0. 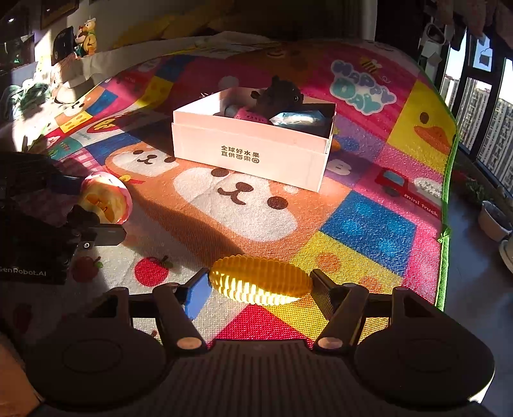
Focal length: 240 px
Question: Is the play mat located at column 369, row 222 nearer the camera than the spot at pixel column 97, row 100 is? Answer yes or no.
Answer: yes

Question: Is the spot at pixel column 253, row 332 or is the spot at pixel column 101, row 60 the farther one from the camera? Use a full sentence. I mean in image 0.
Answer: Seen from the camera, of the spot at pixel column 253, row 332 and the spot at pixel column 101, row 60 the further one is the spot at pixel column 101, row 60.

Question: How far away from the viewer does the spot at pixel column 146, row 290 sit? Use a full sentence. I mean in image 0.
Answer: Relative to the camera, the spot at pixel column 146, row 290 sits at a depth of 15.8 cm.

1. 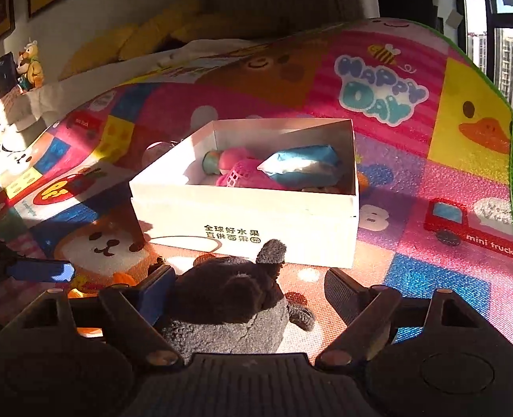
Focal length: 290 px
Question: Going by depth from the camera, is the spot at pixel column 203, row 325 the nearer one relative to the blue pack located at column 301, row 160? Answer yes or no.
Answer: yes

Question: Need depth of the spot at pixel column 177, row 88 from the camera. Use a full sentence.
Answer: The spot at pixel column 177, row 88 lies at roughly 47.5 cm from the camera.

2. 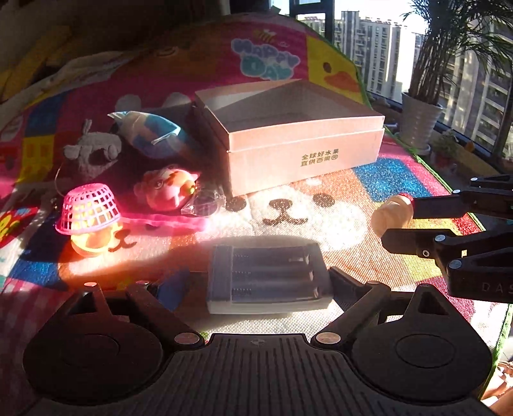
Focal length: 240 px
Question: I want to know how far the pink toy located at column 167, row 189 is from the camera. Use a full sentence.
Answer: From the lens, the pink toy located at column 167, row 189 is about 19.3 cm away.

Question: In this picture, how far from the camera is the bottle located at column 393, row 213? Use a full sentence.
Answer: The bottle located at column 393, row 213 appears at a camera distance of 15.0 cm.

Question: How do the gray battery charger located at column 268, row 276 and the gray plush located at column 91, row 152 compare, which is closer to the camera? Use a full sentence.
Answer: From the camera's viewpoint, the closer of the gray battery charger located at column 268, row 276 and the gray plush located at column 91, row 152 is the gray battery charger.

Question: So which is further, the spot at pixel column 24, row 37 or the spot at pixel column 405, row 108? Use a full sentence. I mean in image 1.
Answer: Comparing how far the spot at pixel column 24, row 37 and the spot at pixel column 405, row 108 are from the camera, the farther is the spot at pixel column 24, row 37.

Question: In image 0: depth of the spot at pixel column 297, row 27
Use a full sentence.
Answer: The spot at pixel column 297, row 27 sits 87.5 cm from the camera.

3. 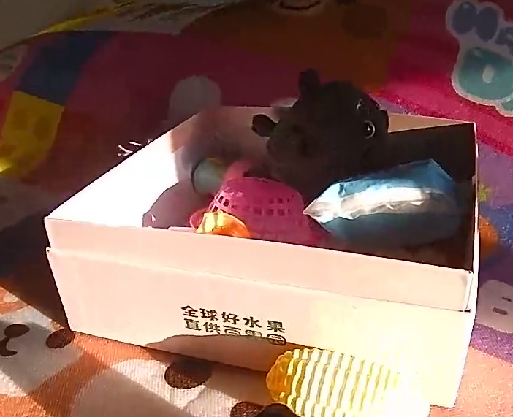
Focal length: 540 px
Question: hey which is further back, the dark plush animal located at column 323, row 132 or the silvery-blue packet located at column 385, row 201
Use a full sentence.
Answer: Between the dark plush animal located at column 323, row 132 and the silvery-blue packet located at column 385, row 201, the one lying at greater depth is the dark plush animal.

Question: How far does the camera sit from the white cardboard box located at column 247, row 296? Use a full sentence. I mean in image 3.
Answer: The camera sees the white cardboard box located at column 247, row 296 at a depth of 22.0 cm.

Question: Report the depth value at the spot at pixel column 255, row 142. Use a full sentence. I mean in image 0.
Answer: The distance between the lens and the spot at pixel column 255, row 142 is 25.7 cm.

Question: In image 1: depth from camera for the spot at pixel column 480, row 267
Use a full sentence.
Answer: Measured from the camera, the spot at pixel column 480, row 267 is 20.5 cm away.

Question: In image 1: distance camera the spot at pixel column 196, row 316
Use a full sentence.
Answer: The spot at pixel column 196, row 316 has a depth from the camera of 10.7 cm.

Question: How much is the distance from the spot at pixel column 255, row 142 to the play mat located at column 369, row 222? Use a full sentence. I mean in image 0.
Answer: The vector from the spot at pixel column 255, row 142 to the play mat located at column 369, row 222 has a length of 15.3 cm.

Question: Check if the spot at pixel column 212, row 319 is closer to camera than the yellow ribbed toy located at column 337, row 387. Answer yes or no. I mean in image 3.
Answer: no

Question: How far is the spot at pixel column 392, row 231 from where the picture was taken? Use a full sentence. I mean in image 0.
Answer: The range from the camera to the spot at pixel column 392, row 231 is 23.3 cm.

